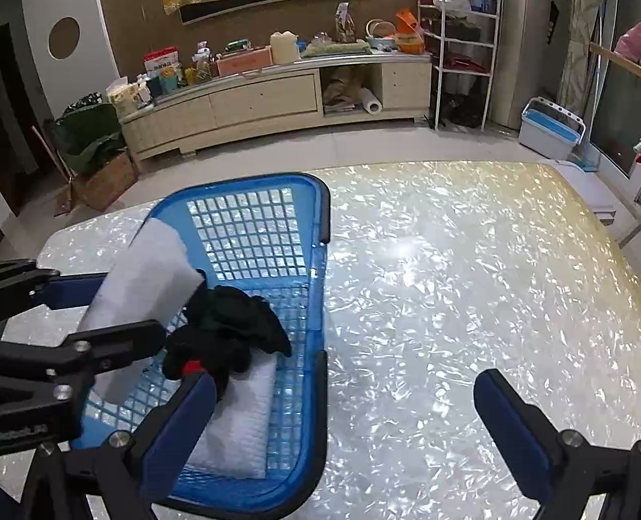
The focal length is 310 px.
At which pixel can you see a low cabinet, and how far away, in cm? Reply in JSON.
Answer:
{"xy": [268, 101], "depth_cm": 146.6}

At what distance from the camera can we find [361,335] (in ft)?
1.028

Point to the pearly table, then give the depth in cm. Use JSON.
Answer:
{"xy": [470, 293], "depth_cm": 32.8}

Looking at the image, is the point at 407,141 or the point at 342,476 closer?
the point at 342,476

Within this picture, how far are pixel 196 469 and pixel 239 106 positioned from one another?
164.6 cm

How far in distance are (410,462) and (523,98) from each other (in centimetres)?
194.0

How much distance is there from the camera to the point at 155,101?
1.352m

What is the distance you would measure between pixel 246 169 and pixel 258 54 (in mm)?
598

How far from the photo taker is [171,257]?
0.472ft

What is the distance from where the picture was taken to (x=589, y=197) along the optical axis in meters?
0.582

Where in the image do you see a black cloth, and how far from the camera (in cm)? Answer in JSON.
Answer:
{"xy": [227, 328], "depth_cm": 25.9}

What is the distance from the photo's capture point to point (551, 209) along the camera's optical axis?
0.409m

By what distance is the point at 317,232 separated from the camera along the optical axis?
0.743ft

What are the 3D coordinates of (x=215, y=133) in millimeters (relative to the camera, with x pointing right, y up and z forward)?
(-595, 707, 1568)

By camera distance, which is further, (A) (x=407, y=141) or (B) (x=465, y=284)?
(A) (x=407, y=141)

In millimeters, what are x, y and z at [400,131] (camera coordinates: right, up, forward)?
(417, 702, 1546)

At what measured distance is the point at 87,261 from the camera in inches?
18.53

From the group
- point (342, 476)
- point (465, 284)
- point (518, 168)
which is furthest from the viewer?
point (518, 168)

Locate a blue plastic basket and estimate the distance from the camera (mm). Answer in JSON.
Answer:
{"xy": [316, 333], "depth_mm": 171}

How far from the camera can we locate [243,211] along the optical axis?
1.010ft

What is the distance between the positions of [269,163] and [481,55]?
1.338 m
